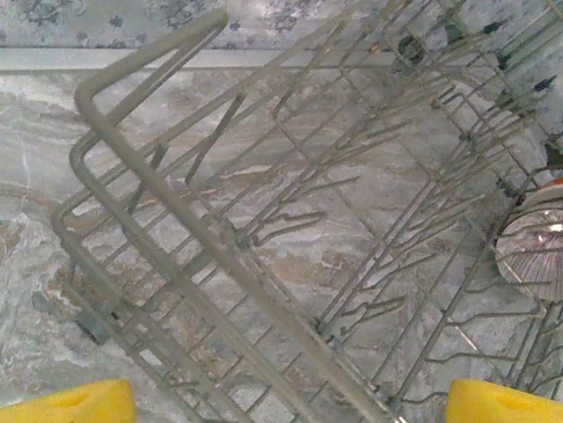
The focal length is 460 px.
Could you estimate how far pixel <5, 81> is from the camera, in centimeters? Approx. 36.0 centimeters
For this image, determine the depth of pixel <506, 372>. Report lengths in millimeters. Approx. 472 millimeters
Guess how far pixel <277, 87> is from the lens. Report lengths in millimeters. Approx. 474 millimeters
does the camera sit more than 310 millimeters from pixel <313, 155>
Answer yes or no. Yes
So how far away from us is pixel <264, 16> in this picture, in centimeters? Approx. 46.5 centimeters
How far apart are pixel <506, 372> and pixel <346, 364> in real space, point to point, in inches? Approx. 7.9 inches
